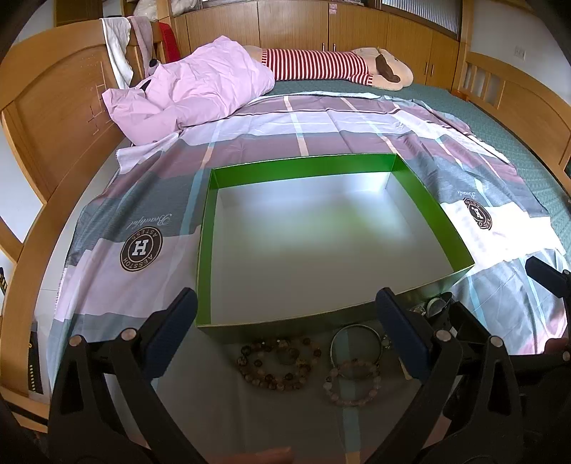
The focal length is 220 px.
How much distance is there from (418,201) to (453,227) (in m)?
0.074

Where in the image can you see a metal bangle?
(355,341)

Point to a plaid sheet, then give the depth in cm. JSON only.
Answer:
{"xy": [143, 278], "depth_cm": 24.6}

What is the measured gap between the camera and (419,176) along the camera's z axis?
366 millimetres

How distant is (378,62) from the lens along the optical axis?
0.765 m

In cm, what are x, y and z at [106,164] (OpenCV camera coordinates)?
(-47.8, -16.9, 42.4)

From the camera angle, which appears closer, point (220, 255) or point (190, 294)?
point (190, 294)

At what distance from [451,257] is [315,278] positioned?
0.553 ft

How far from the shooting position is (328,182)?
12.42 inches

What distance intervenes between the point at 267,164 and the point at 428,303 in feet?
0.896

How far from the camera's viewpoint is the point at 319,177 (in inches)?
12.13

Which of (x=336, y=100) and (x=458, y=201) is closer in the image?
(x=458, y=201)

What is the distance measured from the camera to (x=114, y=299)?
222 millimetres

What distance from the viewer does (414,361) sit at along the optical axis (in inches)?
2.47

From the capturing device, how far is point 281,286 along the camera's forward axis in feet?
0.793

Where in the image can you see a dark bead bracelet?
[280, 362]

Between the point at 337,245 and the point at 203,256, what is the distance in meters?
0.163

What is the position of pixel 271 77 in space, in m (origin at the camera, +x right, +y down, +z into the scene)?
(-0.047, -0.527, 0.643)

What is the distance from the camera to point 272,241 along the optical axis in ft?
0.928

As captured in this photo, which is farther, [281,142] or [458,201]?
[281,142]

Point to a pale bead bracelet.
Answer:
(352, 384)

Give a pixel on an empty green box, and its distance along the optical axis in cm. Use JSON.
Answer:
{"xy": [435, 211], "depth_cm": 22.5}

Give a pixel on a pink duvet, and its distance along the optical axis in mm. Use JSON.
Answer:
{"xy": [200, 86], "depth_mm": 495}
